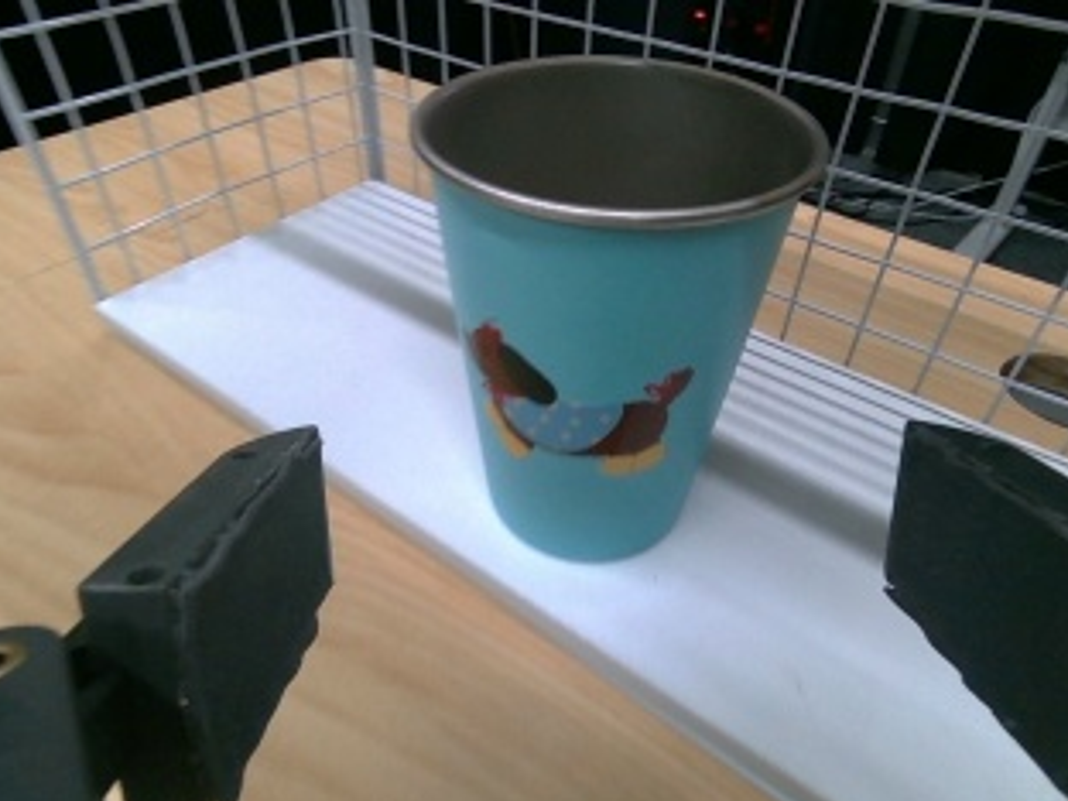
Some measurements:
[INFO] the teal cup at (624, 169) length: 0.11 m
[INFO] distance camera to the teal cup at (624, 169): 0.20 m
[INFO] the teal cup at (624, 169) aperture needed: 0.07 m
